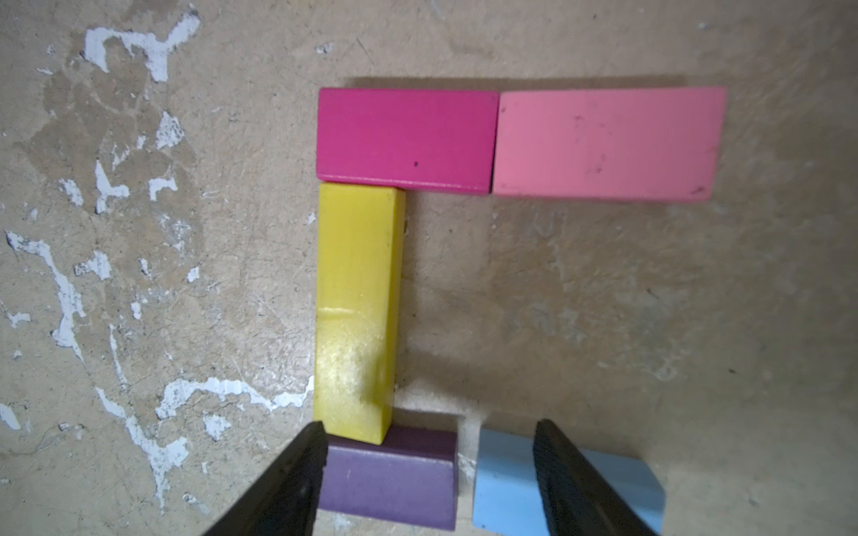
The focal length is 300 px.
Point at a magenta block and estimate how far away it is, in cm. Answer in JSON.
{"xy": [403, 140], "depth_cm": 9.8}
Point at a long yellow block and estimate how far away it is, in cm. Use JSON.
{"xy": [357, 306], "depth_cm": 10.9}
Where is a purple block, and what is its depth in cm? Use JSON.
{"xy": [389, 478], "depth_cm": 11.4}
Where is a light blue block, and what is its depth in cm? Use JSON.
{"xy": [503, 478], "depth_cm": 10.7}
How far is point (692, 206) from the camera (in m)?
0.099
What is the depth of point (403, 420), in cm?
12.7
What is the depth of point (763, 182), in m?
0.094
